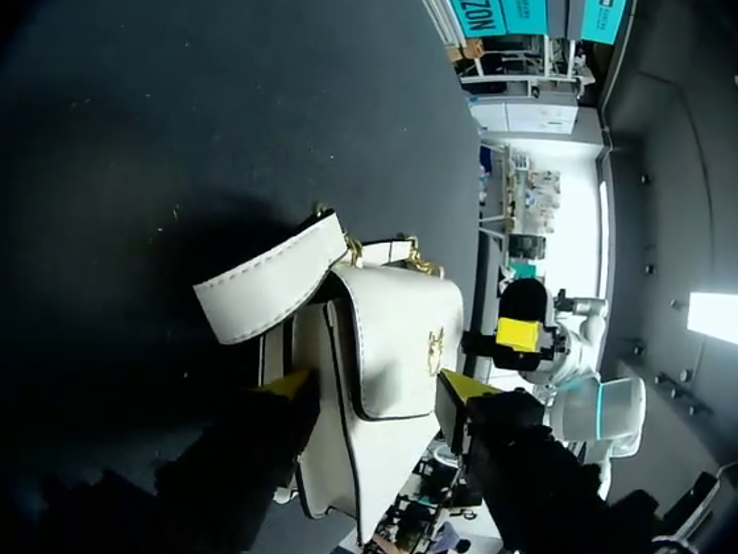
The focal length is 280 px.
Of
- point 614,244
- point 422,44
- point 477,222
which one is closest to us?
point 422,44

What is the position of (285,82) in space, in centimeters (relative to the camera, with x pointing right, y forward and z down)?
(-4.1, 10.6, -9.3)

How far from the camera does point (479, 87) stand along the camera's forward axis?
9.580 feet

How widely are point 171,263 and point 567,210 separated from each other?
5515mm

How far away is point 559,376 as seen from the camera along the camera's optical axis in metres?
0.311

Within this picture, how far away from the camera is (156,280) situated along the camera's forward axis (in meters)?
0.071

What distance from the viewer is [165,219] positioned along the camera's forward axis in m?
0.072

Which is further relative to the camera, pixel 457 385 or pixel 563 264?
pixel 563 264

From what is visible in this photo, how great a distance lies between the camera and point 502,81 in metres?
2.708

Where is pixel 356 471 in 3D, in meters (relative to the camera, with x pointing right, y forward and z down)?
(-0.005, 0.091, 0.077)

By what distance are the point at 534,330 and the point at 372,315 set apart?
17.6cm

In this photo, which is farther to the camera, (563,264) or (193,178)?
(563,264)

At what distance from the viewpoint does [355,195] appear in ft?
0.559

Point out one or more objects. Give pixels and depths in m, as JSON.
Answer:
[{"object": "bag", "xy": [384, 359], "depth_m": 0.108}]

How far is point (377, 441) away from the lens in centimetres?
10.6

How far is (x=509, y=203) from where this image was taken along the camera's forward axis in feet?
13.594

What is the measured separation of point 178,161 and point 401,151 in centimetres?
19.2

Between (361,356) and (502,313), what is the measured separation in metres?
0.282
